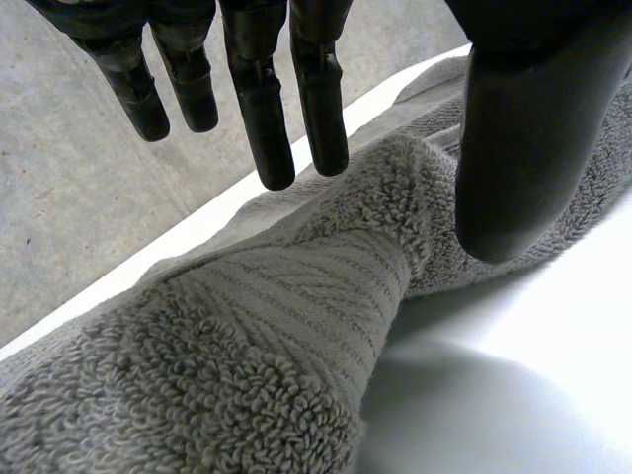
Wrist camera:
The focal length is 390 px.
Question: Find the depth of the spot at (6, 285). A rough figure will do.
Answer: 53 centimetres from the camera.

Question: Compute the depth of the spot at (14, 126) in camera coordinates. A rough figure will do.
Answer: Somewhere near 53 centimetres.

Question: How far off is the spot at (182, 126) from whoever took this picture? A rough figure will do.
Answer: 67 centimetres or so.

Question: Can you tell me whether the spot at (355, 33) or the spot at (80, 56) is closer to the camera?
Answer: the spot at (80, 56)

Question: If I'm looking through this camera, how far away is the spot at (182, 172)? A rough figure will do.
Answer: The spot at (182, 172) sits about 67 centimetres away.

Question: Guess how far the spot at (240, 194) is from the lens. A rough figure will do.
Answer: 65 centimetres or so.

